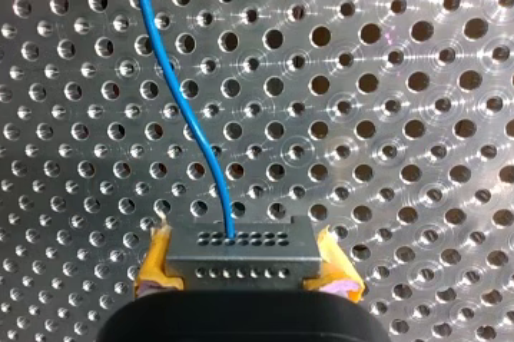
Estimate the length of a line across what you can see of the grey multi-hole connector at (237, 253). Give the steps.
Physical size ≈ 4.3 cm
Edge pixels: (166, 254), (318, 252)
Size in the image = √((318 − 166)² + (254 − 252)²) = 152 px
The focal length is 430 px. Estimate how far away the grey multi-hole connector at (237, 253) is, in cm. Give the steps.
Depth = focal length × physical size / size in the image = 430 × 4.3 / 152 = 12.2 cm
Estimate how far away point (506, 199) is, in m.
0.189
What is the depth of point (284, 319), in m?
0.084
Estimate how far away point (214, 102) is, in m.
0.202
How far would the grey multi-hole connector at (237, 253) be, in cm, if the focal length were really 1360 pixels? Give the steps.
Depth = focal length × physical size / size in the image = 1360 × 4.3 / 152 = 38.5 cm
